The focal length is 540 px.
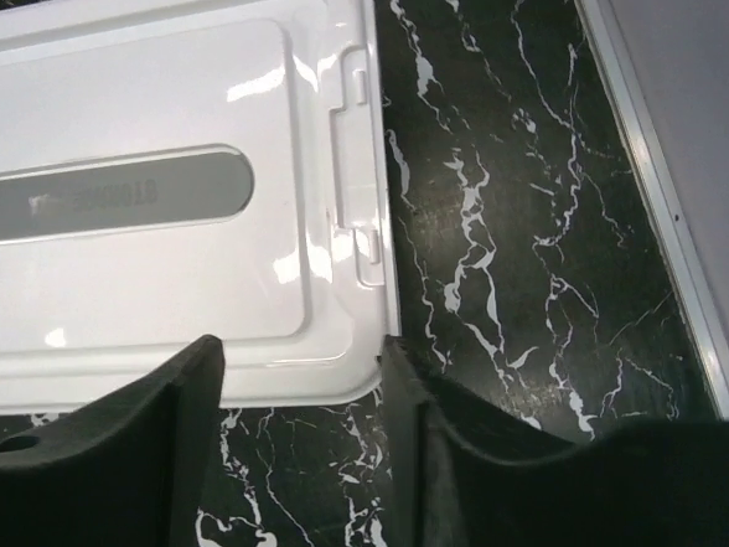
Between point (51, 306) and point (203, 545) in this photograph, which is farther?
point (203, 545)

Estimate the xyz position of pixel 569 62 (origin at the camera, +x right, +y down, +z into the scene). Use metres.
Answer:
(0.140, -0.145, 0.382)

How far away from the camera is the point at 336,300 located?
24.5 centimetres

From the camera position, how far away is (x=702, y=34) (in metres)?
0.304

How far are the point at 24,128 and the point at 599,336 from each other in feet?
1.229

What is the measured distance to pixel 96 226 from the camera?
0.259m

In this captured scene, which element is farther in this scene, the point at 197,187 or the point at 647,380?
the point at 647,380

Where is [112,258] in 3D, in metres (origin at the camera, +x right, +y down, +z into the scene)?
(-0.125, -0.007, 0.258)

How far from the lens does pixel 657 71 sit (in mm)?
356

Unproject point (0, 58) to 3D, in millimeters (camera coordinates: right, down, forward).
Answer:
(-192, -113, 270)

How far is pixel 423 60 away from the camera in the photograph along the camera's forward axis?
0.394 m

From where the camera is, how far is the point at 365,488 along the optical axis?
1.310 ft

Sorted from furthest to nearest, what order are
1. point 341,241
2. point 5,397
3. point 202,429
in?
point 5,397 → point 341,241 → point 202,429

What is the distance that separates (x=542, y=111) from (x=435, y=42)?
0.090 m

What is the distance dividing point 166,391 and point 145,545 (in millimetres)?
27

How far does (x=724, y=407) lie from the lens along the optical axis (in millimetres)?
369

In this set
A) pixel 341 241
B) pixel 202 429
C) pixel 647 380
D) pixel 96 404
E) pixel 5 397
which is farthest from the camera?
pixel 647 380

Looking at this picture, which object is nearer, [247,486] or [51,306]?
[51,306]

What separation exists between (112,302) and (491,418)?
225 mm

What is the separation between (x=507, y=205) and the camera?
1.269ft

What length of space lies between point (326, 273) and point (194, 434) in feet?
0.468

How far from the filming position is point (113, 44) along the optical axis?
0.854 feet

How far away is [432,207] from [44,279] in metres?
0.254
